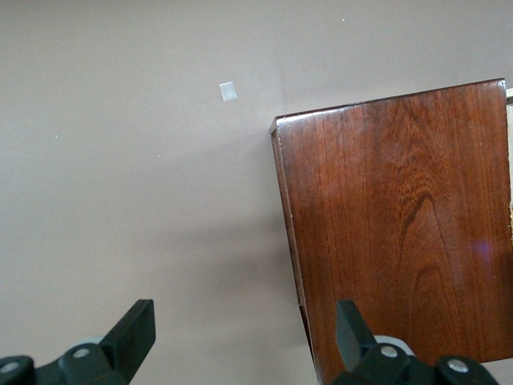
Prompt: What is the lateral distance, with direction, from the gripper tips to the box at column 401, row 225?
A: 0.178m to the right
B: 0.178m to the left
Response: A: 0.178m to the right

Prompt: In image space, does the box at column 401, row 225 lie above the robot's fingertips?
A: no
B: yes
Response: B: yes

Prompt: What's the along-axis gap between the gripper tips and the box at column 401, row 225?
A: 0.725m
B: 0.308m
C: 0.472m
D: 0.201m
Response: D: 0.201m

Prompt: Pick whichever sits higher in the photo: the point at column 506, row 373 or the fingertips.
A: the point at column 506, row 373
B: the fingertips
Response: B: the fingertips

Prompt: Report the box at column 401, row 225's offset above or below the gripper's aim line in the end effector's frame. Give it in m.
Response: 0.010m up

